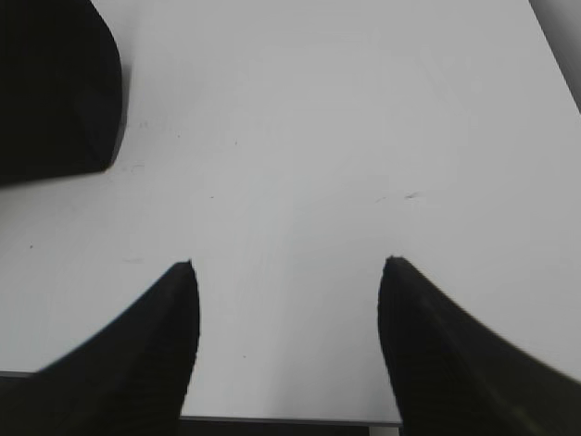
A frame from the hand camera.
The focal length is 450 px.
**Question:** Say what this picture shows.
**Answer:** Two dark gripper fingers are over a nearly empty white surface, with a black object cut off at the upper left.

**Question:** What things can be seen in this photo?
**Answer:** A white surface, a dark object, two gripper fingers

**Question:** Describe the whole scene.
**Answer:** A mostly bare white surface with a few small dark marks fills most of the view. A very dark object is partly visible in the upper left corner. Two dark gripper fingers reach in from the bottom left and bottom right, with nothing between them but the white surface.

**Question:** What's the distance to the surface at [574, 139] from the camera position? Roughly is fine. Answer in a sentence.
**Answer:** The depth is 417 millimetres.

